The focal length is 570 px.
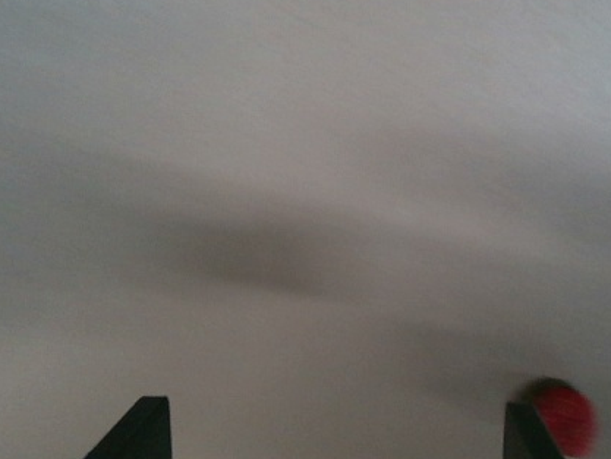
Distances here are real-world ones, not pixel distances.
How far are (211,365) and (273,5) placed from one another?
0.534ft

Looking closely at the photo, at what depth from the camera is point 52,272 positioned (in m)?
0.263

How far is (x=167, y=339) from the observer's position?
10.65 inches

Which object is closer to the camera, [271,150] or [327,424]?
[271,150]

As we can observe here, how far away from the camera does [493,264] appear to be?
25.2 centimetres

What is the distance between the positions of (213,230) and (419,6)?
0.128 metres

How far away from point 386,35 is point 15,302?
0.654ft

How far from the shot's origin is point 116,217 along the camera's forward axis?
0.254 metres

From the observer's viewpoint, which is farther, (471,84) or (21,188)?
(21,188)

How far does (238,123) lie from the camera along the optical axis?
0.787 feet

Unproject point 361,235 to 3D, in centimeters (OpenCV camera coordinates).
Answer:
(2.5, 0.3, 25.1)

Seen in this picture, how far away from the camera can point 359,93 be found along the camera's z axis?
0.765 ft

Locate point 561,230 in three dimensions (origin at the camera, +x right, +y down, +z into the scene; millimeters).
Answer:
(116, 1, 246)

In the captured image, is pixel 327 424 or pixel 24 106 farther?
pixel 327 424

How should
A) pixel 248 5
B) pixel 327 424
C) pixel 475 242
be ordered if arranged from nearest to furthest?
1. pixel 248 5
2. pixel 475 242
3. pixel 327 424

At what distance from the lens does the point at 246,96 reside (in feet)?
0.775

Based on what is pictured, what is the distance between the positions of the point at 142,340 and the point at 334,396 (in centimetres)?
9.3

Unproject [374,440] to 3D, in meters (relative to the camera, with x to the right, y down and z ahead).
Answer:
(0.035, 0.105, 0.283)

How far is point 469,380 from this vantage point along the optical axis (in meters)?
0.270

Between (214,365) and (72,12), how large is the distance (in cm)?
16.2

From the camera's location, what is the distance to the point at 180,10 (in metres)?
0.228

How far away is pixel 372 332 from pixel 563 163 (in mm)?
115

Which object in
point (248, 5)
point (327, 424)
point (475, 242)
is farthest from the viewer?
point (327, 424)
